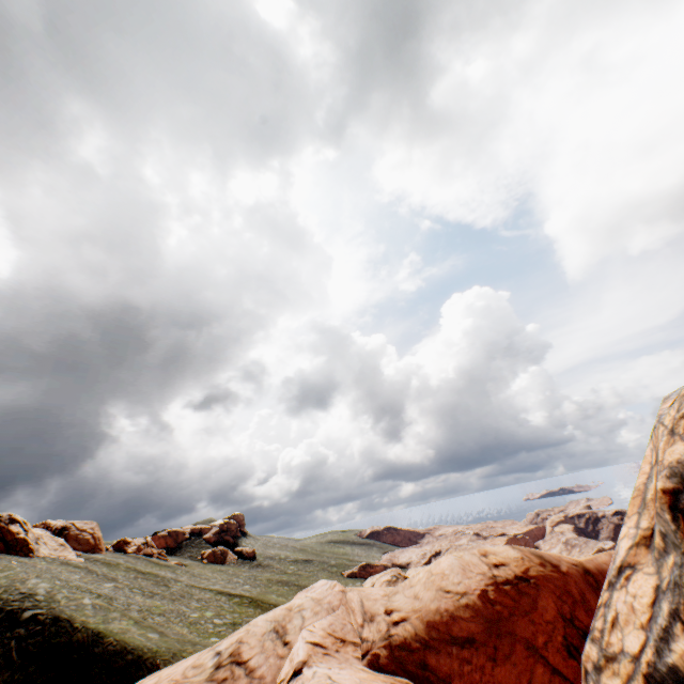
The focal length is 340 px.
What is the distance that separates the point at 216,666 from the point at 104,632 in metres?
17.5

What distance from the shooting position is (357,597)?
17016 millimetres

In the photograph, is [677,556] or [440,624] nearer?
[677,556]

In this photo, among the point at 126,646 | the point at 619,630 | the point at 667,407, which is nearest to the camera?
the point at 619,630

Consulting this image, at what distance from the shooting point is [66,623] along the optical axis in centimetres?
2434

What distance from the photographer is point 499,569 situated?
15102 mm

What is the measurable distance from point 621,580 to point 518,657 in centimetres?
645

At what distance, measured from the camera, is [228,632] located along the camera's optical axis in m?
43.0

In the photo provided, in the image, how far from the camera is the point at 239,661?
14086 millimetres

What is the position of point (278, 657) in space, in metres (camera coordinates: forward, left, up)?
(14.09, 2.62, -13.01)

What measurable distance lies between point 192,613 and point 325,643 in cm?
4401

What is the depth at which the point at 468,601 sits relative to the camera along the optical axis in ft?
46.2

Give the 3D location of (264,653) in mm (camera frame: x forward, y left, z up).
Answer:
(14359, 3253, -13080)

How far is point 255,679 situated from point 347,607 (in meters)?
4.83

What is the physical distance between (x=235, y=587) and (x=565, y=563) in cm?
6636

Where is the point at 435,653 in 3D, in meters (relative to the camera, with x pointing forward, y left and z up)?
(12.92, -3.53, -11.77)

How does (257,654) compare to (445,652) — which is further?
(257,654)

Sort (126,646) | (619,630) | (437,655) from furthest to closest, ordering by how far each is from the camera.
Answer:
(126,646), (437,655), (619,630)

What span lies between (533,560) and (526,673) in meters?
4.14

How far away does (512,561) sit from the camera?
50.2 feet

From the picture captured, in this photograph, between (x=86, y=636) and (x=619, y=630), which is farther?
(x=86, y=636)

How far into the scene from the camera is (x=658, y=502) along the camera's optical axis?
8.25 metres

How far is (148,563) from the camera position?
6256 centimetres
